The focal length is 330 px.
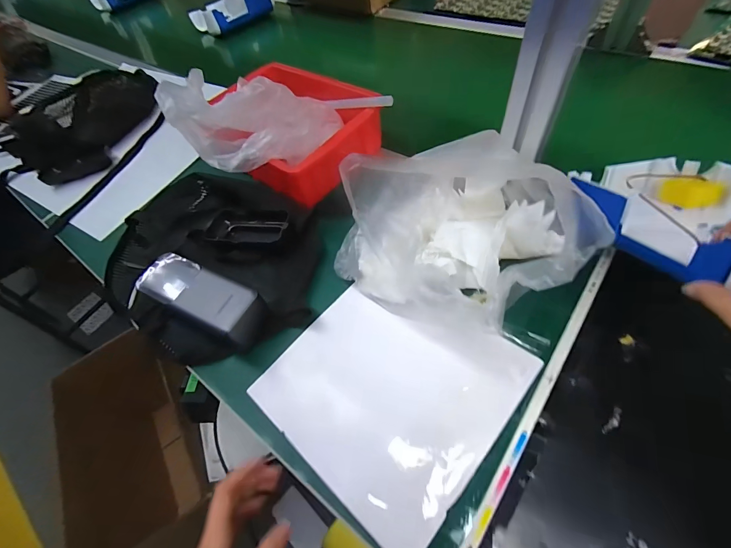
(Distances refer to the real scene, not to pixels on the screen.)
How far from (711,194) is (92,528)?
44.16 inches

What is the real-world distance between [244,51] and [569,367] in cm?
99.7

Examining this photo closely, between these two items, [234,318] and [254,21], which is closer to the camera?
[234,318]

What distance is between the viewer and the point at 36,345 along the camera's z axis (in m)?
1.179

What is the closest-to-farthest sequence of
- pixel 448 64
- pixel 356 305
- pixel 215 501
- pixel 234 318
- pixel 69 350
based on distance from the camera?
pixel 215 501
pixel 234 318
pixel 356 305
pixel 448 64
pixel 69 350

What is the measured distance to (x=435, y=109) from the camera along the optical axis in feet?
3.795

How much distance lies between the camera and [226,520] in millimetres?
257

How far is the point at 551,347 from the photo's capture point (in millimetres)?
306

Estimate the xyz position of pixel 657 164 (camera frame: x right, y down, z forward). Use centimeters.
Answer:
(31.5, -11.8, 35.9)

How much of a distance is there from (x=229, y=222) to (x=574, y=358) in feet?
1.361

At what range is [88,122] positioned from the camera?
61.4 centimetres

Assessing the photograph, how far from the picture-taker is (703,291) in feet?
0.731

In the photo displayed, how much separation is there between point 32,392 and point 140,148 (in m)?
1.176

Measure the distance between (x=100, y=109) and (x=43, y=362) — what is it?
1091 millimetres

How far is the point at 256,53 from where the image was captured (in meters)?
0.887

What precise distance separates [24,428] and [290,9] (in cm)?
161.6

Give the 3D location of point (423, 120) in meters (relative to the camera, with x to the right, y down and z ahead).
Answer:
(0.205, -0.546, 1.182)

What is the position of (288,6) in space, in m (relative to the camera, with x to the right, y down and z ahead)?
(-0.202, -0.706, 0.877)

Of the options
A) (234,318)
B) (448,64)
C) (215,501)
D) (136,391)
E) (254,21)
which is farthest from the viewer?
(448,64)

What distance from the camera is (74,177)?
0.565 meters

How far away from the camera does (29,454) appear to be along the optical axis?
1124 millimetres

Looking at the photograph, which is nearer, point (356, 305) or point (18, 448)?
point (356, 305)

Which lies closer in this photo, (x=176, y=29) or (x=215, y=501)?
(x=215, y=501)
